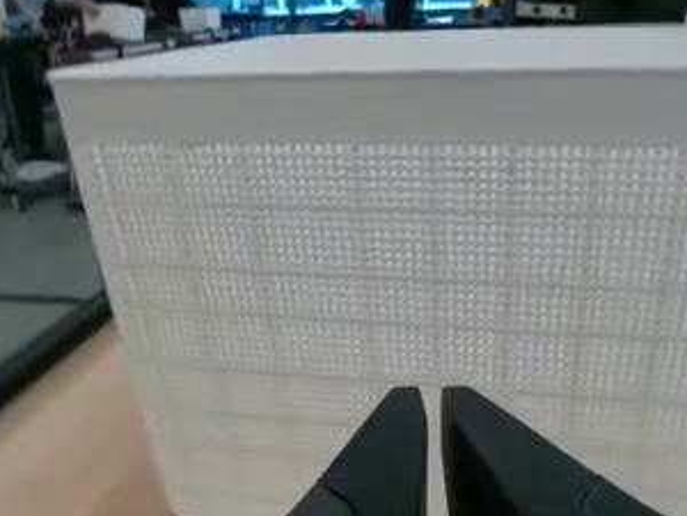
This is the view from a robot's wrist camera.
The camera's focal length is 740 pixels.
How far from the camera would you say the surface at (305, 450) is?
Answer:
~285 mm
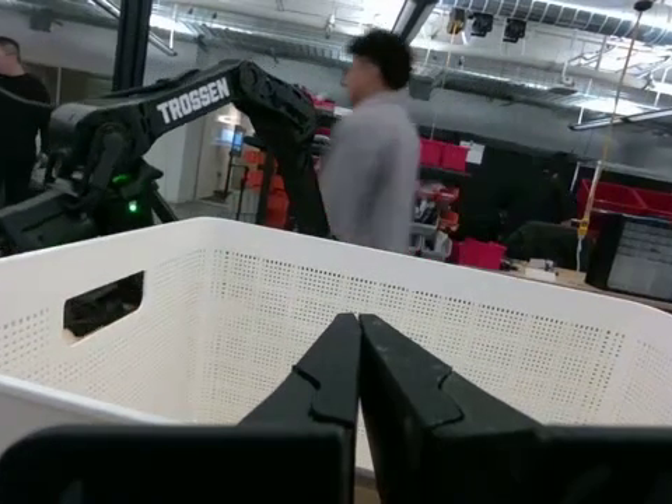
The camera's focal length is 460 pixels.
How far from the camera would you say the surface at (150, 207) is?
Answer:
~451 mm
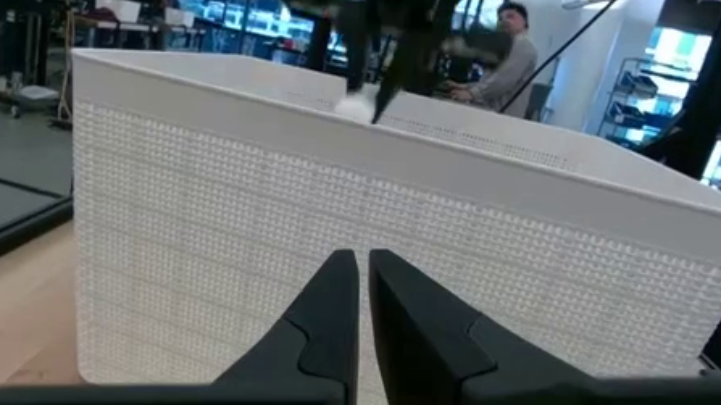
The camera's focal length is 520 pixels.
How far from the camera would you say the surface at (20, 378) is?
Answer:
~324 mm
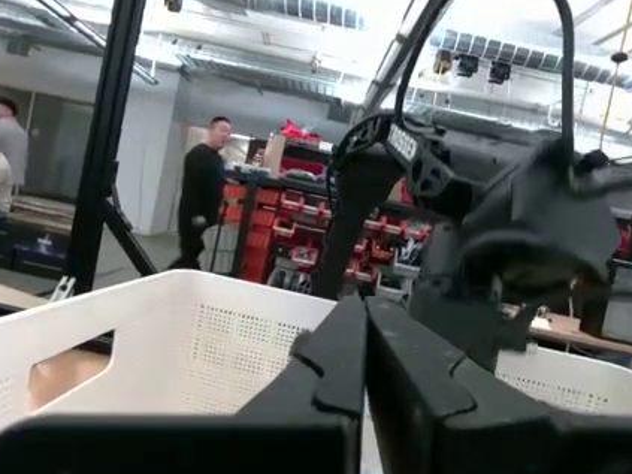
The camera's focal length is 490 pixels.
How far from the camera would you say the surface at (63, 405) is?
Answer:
~250 mm
